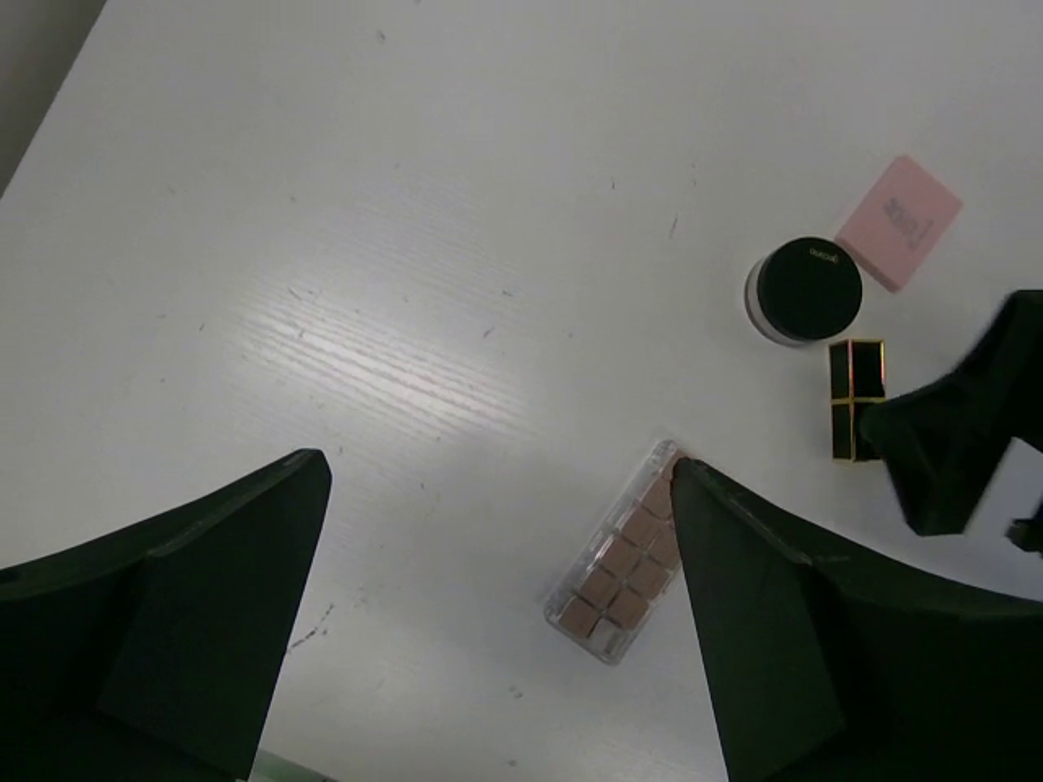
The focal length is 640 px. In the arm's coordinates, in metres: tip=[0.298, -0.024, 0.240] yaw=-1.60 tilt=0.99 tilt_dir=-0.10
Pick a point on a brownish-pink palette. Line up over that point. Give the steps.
Brownish-pink palette: at (603, 603)
Where the gripper would land: (468, 464)
Error right in the picture ≈ 0.079 m
Error up in the picture ≈ -0.080 m
Picture right, in the arm's axes = (cos(yaw), sin(yaw)) = (cos(-1.60), sin(-1.60)) = (-0.029, -1.000)
Picture up, in the arm's axes = (-sin(yaw), cos(yaw)) = (1.000, -0.029)
Move = error right × picture right + error up × picture up = 0.079 × (-0.029, -1.000) + (-0.080) × (1.000, -0.029) = (-0.082, -0.077) m
New position = tip + move = (0.298, -0.024) + (-0.082, -0.077) = (0.216, -0.101) m
Length of the move = √((-0.082)² + (-0.077)²) = 0.112 m
Lined up to begin with (within 0.02 m)? 0.112 ≥ 0.02, so no
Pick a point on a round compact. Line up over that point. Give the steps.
Round compact: at (805, 289)
Where the gripper would land: (468, 464)
Error right in the picture ≈ 0.195 m
Error up in the picture ≈ 0.104 m
Picture right, in the arm's axes = (cos(yaw), sin(yaw)) = (cos(-1.60), sin(-1.60)) = (-0.029, -1.000)
Picture up, in the arm's axes = (-sin(yaw), cos(yaw)) = (1.000, -0.029)
Move = error right × picture right + error up × picture up = 0.195 × (-0.029, -1.000) + 0.104 × (1.000, -0.029) = (0.098, -0.198) m
New position = tip + move = (0.298, -0.024) + (0.098, -0.198) = (0.396, -0.222) m
Length of the move = √(0.098² + (-0.198)²) = 0.221 m
Lined up to begin with (within 0.02 m)? 0.221 ≥ 0.02, so no
